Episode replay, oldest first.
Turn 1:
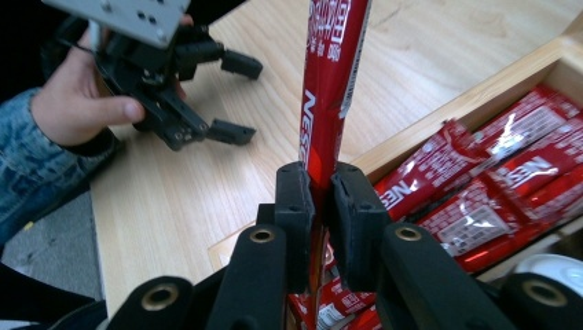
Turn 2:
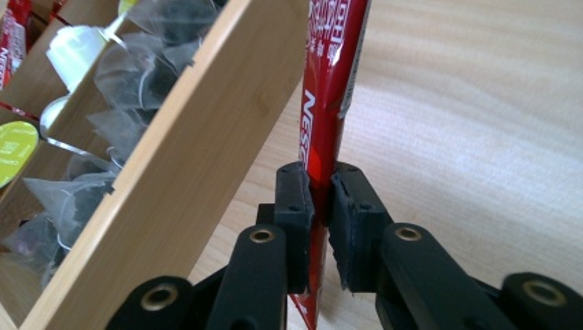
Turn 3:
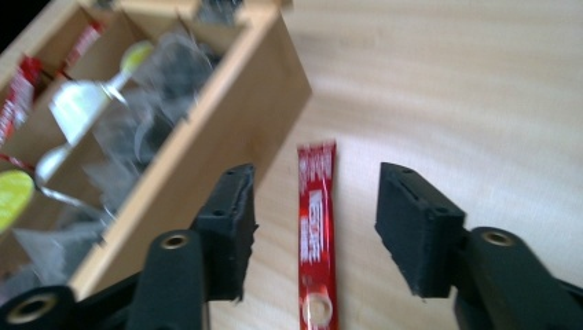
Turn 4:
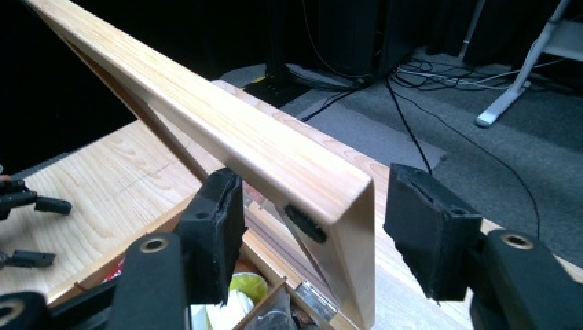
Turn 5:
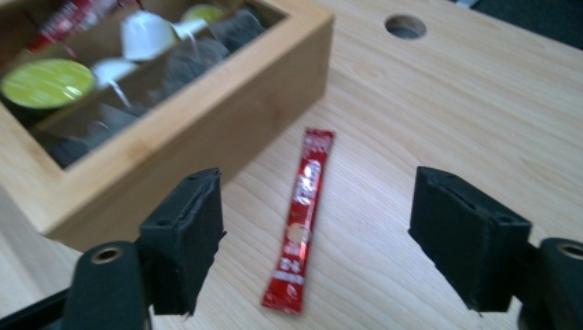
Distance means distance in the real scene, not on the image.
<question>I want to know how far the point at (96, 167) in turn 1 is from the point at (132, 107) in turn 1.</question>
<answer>Roughly 15.2 centimeters</answer>
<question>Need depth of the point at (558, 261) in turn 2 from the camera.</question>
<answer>Roughly 13.2 centimeters</answer>
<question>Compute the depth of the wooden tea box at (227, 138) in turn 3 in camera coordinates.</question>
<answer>Roughly 16.8 centimeters</answer>
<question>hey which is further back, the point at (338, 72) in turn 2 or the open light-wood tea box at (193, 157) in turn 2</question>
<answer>The open light-wood tea box at (193, 157) in turn 2</answer>
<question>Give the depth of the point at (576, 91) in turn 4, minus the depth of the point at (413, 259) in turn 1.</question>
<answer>149.4 centimeters</answer>
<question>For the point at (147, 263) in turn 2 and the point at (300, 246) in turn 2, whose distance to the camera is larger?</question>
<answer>The point at (147, 263) in turn 2</answer>
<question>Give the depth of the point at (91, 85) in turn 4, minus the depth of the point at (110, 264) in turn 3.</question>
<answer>96.0 centimeters</answer>
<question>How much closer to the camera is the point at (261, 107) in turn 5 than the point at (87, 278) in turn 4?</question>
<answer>5.8 centimeters</answer>
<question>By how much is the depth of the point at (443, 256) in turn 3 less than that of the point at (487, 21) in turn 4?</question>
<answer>156.4 centimeters</answer>
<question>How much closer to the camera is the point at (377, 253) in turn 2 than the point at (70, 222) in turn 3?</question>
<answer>9.9 centimeters</answer>
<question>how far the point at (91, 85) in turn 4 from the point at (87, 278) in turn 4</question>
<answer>Roughly 105.2 centimeters</answer>
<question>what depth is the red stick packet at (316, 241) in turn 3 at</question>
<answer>Roughly 16.7 centimeters</answer>
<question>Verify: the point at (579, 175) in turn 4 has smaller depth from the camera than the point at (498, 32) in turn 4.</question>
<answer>Yes</answer>
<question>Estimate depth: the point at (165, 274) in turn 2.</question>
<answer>Roughly 17.1 centimeters</answer>
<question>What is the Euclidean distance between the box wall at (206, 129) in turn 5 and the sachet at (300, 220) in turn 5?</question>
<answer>Roughly 9.3 centimeters</answer>
